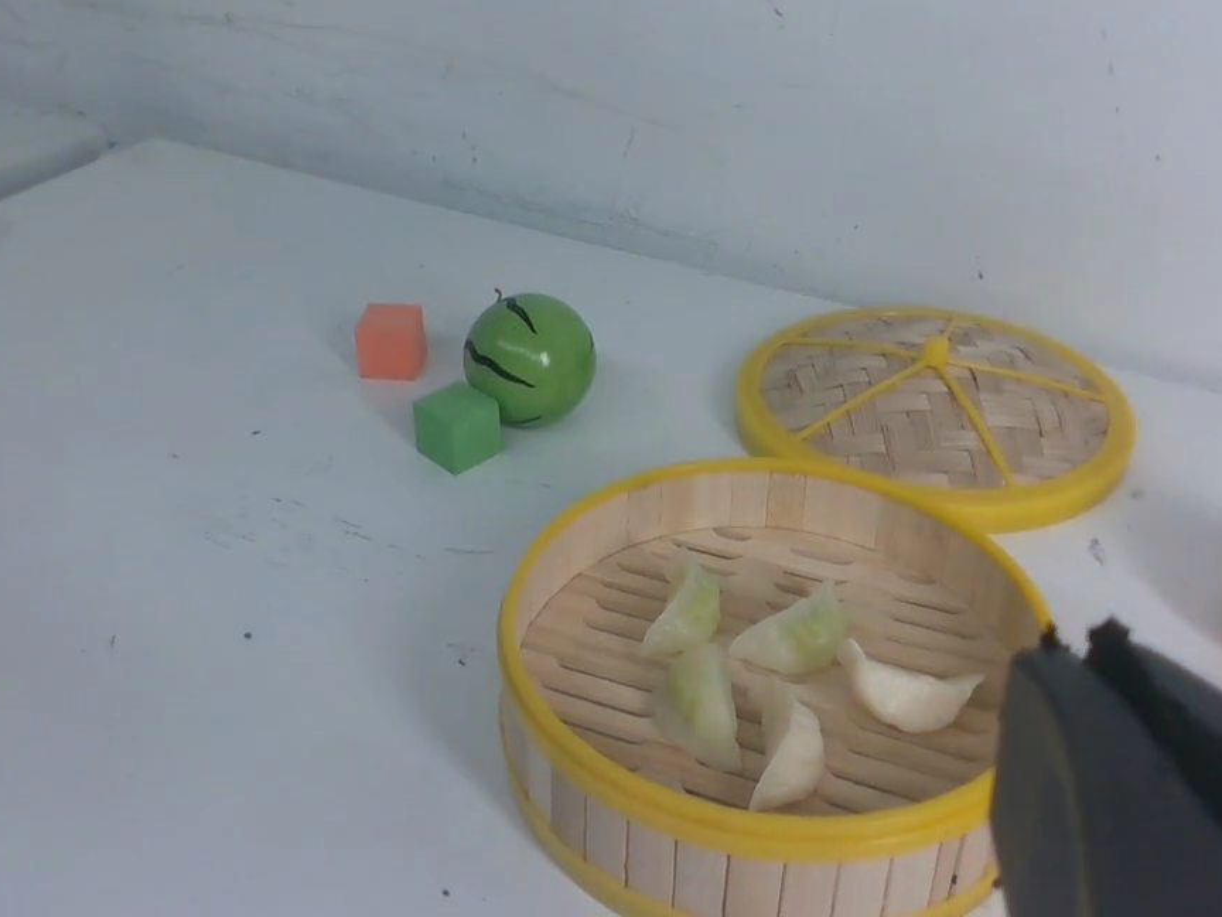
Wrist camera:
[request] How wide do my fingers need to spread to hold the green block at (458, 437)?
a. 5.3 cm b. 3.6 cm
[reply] a.
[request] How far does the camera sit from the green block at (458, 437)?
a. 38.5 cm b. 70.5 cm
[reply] b.
